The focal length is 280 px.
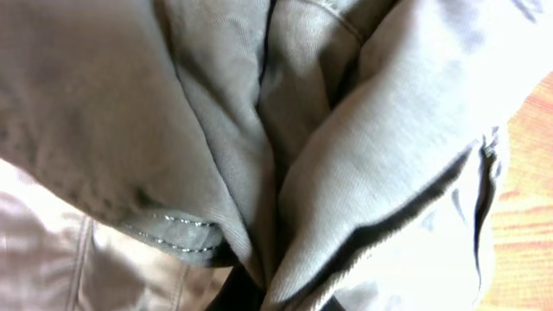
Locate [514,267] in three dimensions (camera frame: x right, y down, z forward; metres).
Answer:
(0.245, 0.115, 0.286)

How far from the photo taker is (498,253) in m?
0.277

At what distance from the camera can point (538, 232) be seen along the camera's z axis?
290mm

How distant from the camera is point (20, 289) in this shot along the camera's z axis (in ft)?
0.548

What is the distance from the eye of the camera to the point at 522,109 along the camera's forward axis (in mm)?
262

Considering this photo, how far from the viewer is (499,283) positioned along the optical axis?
283mm

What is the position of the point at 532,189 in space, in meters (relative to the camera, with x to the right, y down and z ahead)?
(0.257, 0.034, 0.279)

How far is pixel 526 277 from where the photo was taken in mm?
294

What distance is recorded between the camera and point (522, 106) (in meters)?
0.261

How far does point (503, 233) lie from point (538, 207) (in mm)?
51

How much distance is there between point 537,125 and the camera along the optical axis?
0.886ft

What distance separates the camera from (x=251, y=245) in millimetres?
92

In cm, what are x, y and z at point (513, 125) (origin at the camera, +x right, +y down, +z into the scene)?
(22.2, -2.9, 26.1)
